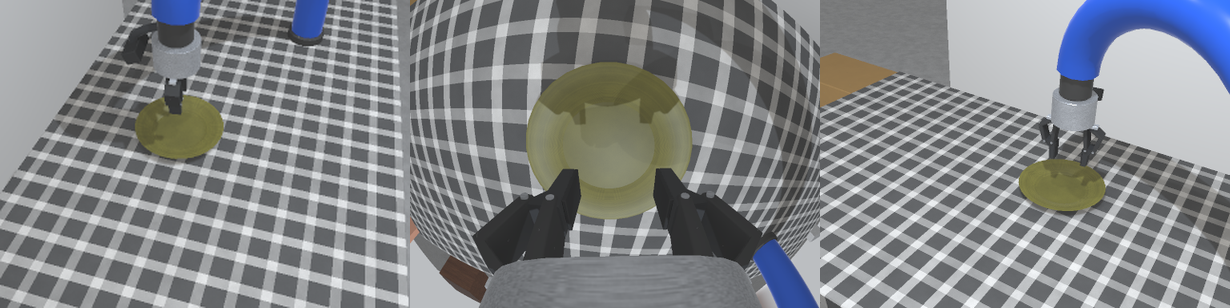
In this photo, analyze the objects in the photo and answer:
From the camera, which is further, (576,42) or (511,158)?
(511,158)

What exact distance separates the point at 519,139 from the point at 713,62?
0.784ft

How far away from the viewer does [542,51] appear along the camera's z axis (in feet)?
0.490

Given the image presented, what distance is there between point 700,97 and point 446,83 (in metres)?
0.333

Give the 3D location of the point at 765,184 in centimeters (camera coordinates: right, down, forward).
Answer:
(25.5, 5.1, 21.9)

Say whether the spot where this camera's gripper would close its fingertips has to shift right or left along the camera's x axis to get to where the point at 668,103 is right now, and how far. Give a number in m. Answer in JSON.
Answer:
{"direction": "right", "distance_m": 0.050}

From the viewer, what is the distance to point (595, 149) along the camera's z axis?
0.188 metres

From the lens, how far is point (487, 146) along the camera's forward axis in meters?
0.189

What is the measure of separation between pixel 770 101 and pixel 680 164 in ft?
0.543

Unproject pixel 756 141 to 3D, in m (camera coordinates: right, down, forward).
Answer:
(0.197, -0.017, 0.189)

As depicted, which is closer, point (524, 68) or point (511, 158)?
point (524, 68)

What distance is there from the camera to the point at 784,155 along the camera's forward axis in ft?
0.651

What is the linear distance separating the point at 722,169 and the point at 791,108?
164 millimetres

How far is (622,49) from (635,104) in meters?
0.058

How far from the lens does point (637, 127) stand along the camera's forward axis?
7.05 inches

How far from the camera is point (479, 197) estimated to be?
22.2cm

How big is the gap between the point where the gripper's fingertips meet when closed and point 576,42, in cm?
13.9

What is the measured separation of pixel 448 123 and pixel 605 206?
0.260 metres

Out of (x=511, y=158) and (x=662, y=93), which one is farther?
(x=511, y=158)

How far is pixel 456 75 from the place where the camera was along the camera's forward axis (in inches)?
5.86

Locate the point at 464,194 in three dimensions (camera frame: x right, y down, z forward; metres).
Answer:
(-0.261, 0.070, 0.221)

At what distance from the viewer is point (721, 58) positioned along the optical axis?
15.1cm

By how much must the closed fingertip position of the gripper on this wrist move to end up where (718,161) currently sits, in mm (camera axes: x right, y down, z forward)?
(131, -11, 79)

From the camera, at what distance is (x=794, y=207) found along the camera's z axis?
25.4cm
